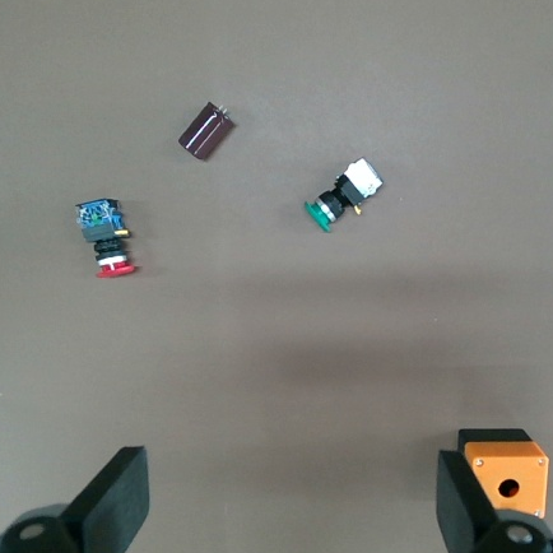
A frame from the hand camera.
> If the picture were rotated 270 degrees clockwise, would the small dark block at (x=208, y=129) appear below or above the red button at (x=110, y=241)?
above
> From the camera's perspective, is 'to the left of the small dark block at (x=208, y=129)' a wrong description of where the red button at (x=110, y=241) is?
no
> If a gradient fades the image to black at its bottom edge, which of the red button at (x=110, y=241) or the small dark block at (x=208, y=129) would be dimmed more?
the red button
